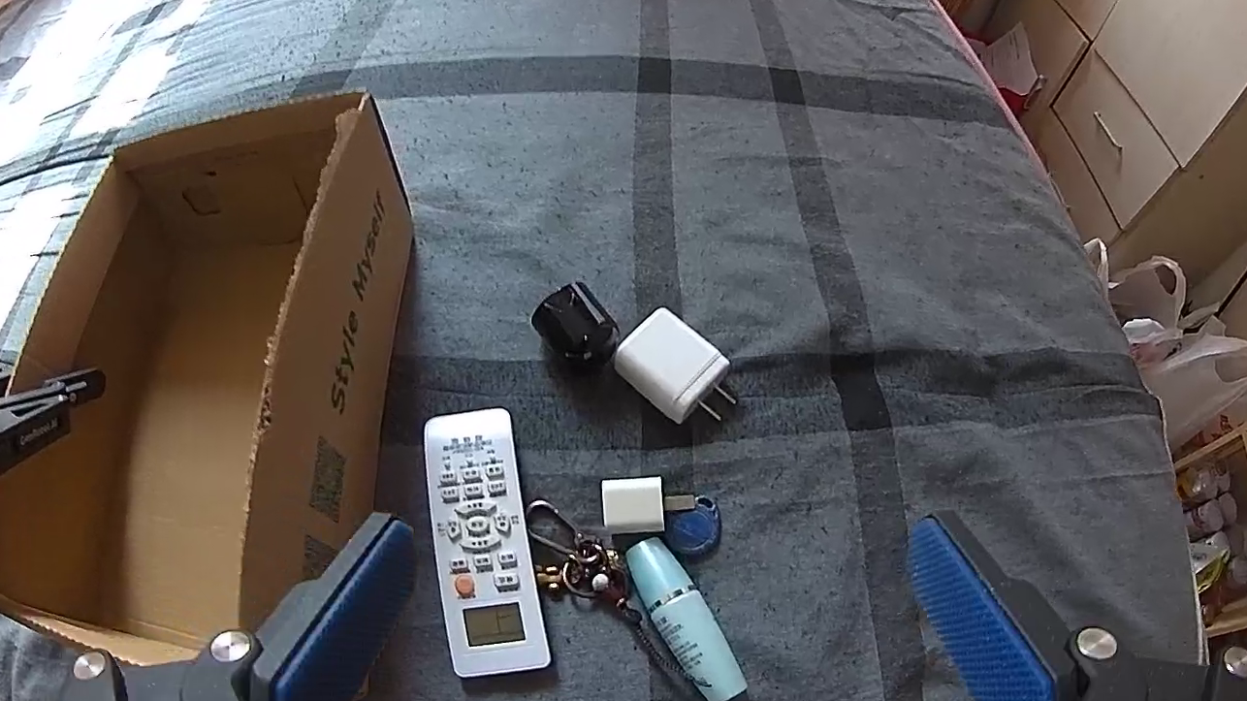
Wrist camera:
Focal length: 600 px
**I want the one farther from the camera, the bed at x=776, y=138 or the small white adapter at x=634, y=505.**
The bed.

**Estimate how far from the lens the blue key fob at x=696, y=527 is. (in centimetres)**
About 29.0cm.

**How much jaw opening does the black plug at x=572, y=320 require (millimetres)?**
About 48mm.

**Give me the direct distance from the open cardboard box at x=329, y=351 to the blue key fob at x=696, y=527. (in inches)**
About 7.7in.

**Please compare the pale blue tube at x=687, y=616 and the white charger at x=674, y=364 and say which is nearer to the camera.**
The pale blue tube.

